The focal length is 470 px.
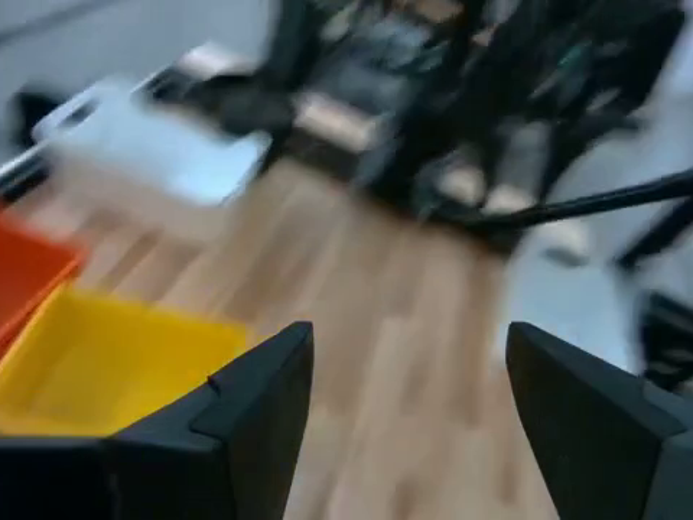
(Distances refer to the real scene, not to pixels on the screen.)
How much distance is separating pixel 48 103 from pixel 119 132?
0.08 metres

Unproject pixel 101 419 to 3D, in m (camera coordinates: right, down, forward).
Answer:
(-0.197, 0.129, 0.385)

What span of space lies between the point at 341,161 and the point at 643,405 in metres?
0.68

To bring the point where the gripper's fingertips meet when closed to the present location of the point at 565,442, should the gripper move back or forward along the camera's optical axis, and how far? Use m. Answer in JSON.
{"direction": "back", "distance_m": 0.031}

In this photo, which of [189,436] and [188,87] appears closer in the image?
[189,436]

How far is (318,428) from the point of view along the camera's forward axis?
1.450 feet

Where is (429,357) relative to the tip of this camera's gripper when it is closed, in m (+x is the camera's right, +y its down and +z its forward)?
(0.080, 0.093, 0.428)

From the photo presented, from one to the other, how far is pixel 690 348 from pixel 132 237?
2.814 ft

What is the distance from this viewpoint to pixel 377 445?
448mm

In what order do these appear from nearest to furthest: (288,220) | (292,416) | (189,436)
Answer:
(189,436) < (292,416) < (288,220)

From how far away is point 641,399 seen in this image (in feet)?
0.21

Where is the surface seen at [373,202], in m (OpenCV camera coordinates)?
(0.041, -0.084, 0.694)

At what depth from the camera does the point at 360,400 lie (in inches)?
18.69

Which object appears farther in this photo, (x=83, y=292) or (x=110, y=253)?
(x=110, y=253)

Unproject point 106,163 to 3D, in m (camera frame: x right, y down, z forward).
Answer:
(-0.233, -0.093, 0.466)

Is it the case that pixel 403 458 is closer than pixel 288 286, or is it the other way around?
pixel 403 458

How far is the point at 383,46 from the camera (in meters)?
2.57

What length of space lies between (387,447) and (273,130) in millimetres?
387

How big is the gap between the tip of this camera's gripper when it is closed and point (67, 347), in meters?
0.40

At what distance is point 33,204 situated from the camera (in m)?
0.51

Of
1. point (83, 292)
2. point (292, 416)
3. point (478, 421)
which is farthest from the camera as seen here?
point (478, 421)

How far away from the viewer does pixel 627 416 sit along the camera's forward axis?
6.2 centimetres

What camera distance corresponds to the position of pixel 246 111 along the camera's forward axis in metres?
0.58

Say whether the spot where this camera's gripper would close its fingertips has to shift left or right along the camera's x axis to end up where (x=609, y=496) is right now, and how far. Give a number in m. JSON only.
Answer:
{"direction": "right", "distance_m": 0.022}

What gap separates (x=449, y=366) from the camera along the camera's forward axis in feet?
1.76

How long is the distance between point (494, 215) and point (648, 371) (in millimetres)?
419

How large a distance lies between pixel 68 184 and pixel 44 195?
3.6cm
